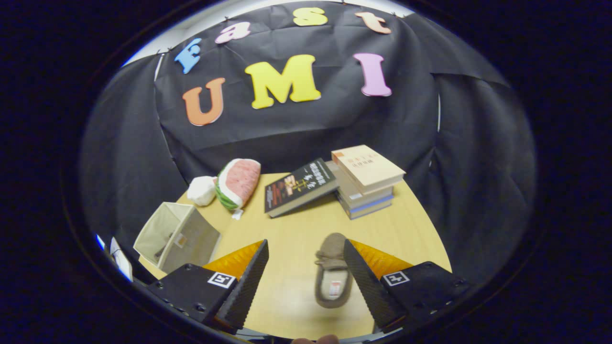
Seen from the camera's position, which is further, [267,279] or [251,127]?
[251,127]

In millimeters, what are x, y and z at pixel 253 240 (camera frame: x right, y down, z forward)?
(-170, 224, 399)

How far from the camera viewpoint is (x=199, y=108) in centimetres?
65.9

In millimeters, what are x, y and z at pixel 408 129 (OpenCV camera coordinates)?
(560, -298, 712)

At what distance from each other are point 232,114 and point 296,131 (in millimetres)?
375

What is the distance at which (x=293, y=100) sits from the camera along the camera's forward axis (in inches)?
26.26

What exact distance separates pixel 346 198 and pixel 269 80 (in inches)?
28.13

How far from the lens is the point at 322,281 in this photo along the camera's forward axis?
26.2 centimetres

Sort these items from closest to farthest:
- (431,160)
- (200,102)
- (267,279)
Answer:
(267,279) < (200,102) < (431,160)

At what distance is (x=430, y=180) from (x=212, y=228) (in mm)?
1191

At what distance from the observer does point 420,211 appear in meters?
0.408

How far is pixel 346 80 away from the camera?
1.968 feet

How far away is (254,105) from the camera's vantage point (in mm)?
679

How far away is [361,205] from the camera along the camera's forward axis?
43.2 cm

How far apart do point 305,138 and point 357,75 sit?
1.560 feet

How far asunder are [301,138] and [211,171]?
659 mm

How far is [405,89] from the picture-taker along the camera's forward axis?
58.8 centimetres

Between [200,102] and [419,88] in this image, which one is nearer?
[419,88]

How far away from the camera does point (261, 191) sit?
0.640m

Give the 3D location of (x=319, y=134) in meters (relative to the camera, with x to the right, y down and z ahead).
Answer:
(0.043, -0.229, 0.751)

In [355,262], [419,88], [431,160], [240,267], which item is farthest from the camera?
[431,160]

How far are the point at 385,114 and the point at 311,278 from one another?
2.801 ft

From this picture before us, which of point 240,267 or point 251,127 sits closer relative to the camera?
point 240,267
